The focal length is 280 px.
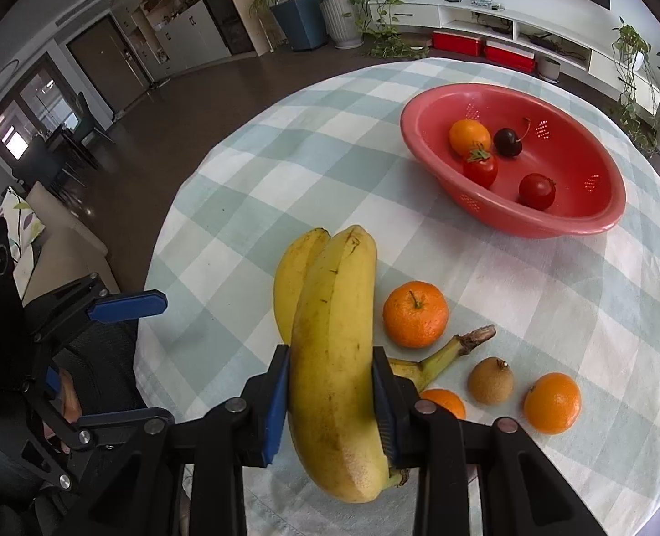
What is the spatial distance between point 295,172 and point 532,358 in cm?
26.1

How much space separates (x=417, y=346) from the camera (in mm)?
151

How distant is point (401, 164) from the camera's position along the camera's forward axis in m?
0.244

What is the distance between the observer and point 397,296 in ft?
0.511

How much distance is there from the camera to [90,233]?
99.0 centimetres

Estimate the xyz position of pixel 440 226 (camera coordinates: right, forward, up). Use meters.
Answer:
(0.084, 0.202, 0.032)

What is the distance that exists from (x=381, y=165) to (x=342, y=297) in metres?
0.177

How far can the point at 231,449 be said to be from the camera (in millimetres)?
58

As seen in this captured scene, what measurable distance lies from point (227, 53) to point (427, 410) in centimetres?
379.7

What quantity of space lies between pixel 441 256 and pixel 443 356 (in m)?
0.076

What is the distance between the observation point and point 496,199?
13.3cm

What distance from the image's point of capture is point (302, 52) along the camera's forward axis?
1948 millimetres

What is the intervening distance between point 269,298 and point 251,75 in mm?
2521

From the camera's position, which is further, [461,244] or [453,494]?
[461,244]

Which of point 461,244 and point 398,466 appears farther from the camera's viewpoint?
point 461,244

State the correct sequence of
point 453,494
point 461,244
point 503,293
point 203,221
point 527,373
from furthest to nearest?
point 203,221 → point 461,244 → point 503,293 → point 527,373 → point 453,494

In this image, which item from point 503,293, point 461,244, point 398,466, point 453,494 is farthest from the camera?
point 461,244

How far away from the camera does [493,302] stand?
16.3 centimetres

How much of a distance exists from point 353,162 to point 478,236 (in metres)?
0.137

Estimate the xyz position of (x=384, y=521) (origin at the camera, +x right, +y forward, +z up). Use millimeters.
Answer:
(32, 110, -146)

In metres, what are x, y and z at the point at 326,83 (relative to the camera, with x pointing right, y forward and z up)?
(-0.006, 0.376, 0.295)

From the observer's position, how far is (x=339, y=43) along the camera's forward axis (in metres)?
1.722
